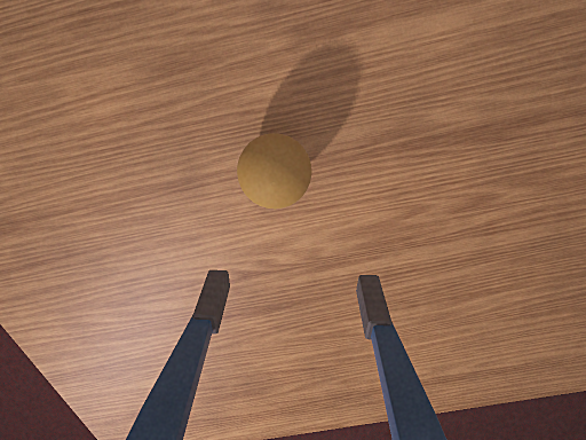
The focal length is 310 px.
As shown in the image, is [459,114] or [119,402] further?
[119,402]

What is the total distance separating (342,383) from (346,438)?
1.414 m

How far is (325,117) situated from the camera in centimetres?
18.9

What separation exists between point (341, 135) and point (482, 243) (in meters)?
0.134

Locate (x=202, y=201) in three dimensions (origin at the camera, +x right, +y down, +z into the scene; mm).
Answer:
(-61, -13, 211)

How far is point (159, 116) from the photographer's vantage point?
18.7 centimetres

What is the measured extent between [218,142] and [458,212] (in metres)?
0.169

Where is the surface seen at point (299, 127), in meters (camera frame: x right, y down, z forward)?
(0.004, -0.056, 0.192)

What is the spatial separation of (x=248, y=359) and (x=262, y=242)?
121mm

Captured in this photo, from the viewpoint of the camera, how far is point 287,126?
19.1cm

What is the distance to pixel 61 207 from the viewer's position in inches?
8.32

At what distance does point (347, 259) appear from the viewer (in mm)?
235

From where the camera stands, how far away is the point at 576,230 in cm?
22.8

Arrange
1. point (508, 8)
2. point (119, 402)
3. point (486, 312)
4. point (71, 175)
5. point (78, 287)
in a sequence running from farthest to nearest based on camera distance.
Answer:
point (119, 402)
point (486, 312)
point (78, 287)
point (71, 175)
point (508, 8)

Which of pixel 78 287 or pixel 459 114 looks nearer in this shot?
pixel 459 114

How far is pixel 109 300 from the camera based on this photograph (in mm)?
247

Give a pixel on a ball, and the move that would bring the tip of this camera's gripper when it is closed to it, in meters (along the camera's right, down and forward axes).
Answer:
[274, 171], offset (-0.010, -0.043, 0.066)

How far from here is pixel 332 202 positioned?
21.4cm
